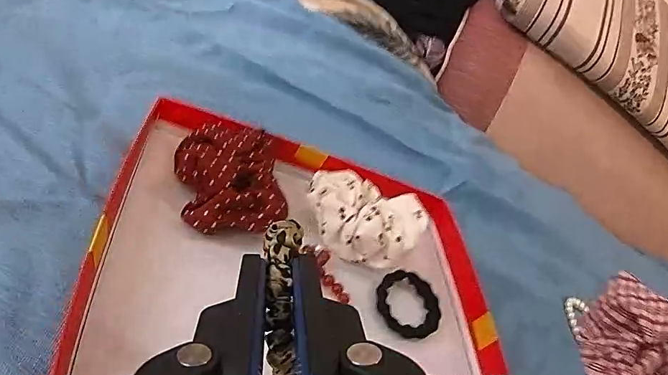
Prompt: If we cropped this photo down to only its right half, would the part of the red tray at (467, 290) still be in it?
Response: yes

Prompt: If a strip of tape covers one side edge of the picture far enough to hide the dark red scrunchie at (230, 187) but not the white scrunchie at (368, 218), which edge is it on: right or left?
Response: left

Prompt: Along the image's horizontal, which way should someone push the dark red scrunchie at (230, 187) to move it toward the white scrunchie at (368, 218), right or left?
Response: right

